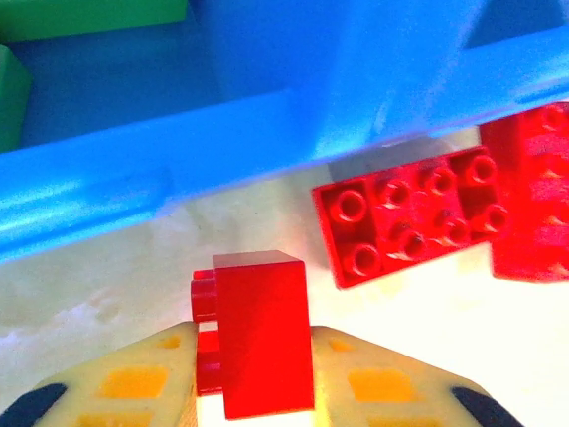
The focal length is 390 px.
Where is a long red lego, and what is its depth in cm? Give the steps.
Location: (393, 219)
Endpoints: (400, 166), (425, 260)
Size in pixels = sqrt((425 - 400)^2 + (260 - 166)^2) = 97 px
Actual size ≈ 2.9 cm
Distance from the camera = focal length * actual size / size in pixels = 390 * 2.9 / 97 = 11.7 cm
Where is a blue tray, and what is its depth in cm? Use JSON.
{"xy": [305, 64], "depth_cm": 6.8}
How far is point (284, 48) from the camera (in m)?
0.074
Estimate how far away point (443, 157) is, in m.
0.125
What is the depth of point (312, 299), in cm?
13.1
